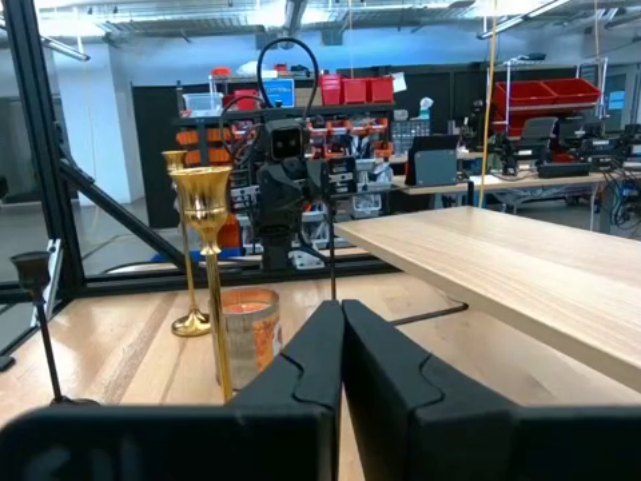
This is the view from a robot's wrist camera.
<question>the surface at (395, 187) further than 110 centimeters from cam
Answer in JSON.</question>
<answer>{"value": true}</answer>
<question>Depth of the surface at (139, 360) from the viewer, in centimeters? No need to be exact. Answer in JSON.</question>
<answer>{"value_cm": 51}</answer>
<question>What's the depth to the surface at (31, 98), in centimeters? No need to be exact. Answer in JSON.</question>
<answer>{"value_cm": 65}</answer>
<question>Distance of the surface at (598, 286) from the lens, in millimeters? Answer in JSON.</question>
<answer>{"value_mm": 290}</answer>
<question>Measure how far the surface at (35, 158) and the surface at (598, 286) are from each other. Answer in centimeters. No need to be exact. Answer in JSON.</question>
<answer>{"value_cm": 76}</answer>
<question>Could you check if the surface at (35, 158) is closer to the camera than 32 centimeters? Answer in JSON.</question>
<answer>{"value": false}</answer>
